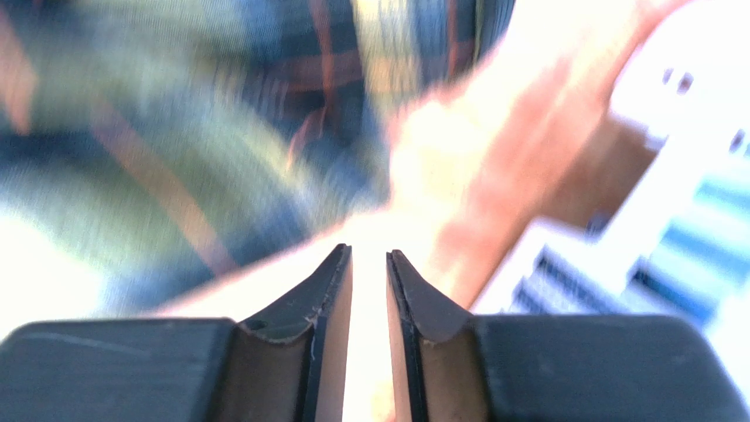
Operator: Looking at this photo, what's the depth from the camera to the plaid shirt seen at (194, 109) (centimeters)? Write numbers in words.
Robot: Fourteen centimetres.
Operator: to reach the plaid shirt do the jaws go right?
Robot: No.
